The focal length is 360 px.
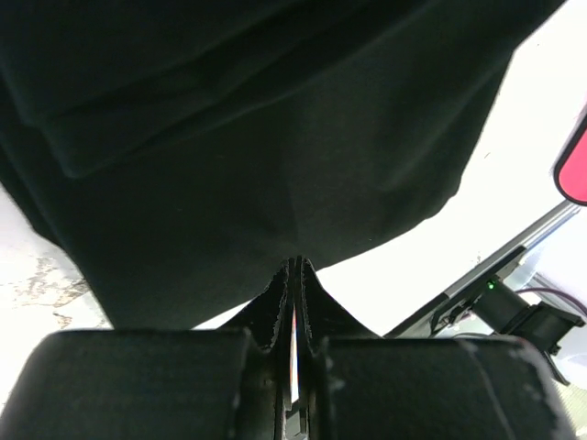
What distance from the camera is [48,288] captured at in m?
0.131

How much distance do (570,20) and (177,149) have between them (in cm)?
26.4

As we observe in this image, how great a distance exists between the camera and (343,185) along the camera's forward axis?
0.173 meters

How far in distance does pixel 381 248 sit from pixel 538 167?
0.234 meters

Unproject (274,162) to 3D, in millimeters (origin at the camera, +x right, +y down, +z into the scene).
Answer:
(-10, -23, 143)

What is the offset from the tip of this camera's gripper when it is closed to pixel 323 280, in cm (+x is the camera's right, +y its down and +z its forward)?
(1.9, 2.2, 10.1)

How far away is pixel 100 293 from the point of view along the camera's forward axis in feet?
0.414

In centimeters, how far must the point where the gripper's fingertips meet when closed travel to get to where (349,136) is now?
6.2

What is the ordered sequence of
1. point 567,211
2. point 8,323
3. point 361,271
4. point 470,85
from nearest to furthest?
1. point 8,323
2. point 470,85
3. point 361,271
4. point 567,211

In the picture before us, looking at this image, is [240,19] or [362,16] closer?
[240,19]

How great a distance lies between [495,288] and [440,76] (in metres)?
0.446

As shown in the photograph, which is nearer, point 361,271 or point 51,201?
point 51,201

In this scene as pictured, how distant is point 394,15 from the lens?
0.446 ft

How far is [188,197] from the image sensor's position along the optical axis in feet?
0.424

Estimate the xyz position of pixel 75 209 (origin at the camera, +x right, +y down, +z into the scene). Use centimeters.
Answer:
(-6.8, -0.4, 10.9)

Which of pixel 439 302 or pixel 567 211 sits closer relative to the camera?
pixel 439 302

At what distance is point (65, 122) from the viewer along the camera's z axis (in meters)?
0.094

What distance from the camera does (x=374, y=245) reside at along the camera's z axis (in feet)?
0.710

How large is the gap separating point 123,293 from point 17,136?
63 mm

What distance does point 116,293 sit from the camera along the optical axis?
130mm

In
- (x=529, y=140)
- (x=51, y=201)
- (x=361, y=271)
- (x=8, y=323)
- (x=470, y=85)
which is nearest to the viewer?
(x=51, y=201)

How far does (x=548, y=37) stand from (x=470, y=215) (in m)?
0.162

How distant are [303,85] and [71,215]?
0.287 feet

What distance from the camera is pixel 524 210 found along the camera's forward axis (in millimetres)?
450

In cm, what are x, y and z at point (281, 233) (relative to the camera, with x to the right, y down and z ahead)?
(-0.8, 0.5, 16.6)

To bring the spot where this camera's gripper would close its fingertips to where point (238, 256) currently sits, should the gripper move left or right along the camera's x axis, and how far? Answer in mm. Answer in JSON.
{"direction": "left", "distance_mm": 24}

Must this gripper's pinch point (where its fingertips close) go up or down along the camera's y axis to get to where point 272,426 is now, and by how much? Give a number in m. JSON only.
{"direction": "down", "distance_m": 0.018}
